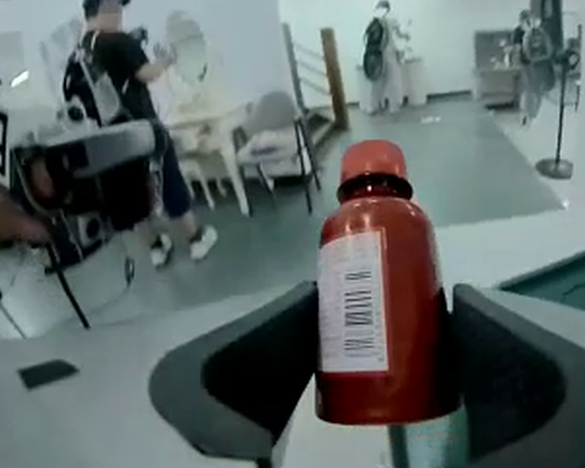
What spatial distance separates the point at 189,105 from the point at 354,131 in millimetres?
1852

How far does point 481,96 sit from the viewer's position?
11.015ft

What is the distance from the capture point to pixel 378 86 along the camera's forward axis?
3.57 metres

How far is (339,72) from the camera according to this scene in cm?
309.1

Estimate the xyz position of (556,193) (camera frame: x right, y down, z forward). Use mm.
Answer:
(1684, -165, 1413)

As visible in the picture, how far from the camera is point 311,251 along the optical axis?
1.72 metres

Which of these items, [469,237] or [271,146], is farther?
[271,146]

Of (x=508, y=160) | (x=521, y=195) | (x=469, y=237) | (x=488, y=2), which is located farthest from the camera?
(x=488, y=2)

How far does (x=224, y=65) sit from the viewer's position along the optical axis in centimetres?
201.8

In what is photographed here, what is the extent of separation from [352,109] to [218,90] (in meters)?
2.57

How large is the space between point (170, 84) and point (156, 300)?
156.5 centimetres

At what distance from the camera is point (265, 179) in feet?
7.91

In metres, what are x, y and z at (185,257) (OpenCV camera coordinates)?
(-0.698, 0.165, 2.040)

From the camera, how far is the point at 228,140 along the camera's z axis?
2000mm

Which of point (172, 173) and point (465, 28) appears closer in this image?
point (172, 173)

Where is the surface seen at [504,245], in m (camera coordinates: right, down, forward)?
(0.277, 0.031, 0.336)

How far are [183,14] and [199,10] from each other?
0.14m

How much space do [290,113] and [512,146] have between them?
77.59 inches

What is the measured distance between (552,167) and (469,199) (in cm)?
85.6

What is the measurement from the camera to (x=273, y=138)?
1898mm

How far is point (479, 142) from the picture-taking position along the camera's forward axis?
7.410 feet

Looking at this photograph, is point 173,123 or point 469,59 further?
point 469,59

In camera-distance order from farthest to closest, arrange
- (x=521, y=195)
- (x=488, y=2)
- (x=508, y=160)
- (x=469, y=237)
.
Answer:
(x=488, y=2) > (x=508, y=160) > (x=521, y=195) > (x=469, y=237)
